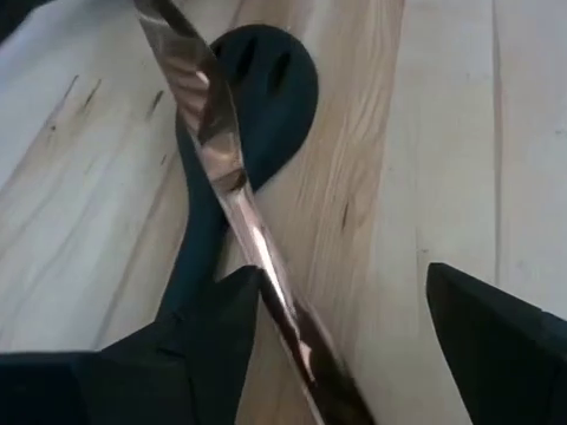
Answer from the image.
Relative to the gripper, the black slotted spoon at (256, 106) is on the left.
The black slotted spoon at (256, 106) lies ahead of the gripper tips, along the gripper axis, by fifty-three millimetres.
Looking through the wrist camera, the vertical separation between the gripper's forward line and the black slotted spoon at (256, 106) is forty-five millimetres up.
